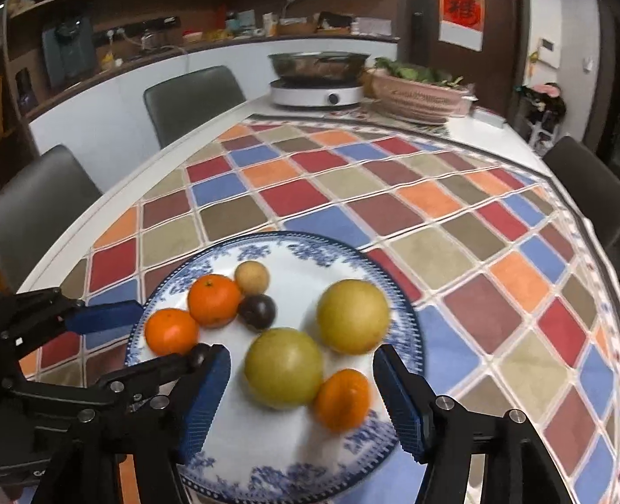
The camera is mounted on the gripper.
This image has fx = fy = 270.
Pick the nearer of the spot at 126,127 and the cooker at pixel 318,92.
The cooker at pixel 318,92.
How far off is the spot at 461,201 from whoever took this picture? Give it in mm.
313 mm.
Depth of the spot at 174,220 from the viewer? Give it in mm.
297 mm.
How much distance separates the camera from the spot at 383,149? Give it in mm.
420 mm.
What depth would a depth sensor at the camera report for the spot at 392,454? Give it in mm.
124 mm.
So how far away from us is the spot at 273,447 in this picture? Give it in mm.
128 mm.
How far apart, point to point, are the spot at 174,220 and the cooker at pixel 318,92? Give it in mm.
450 mm.
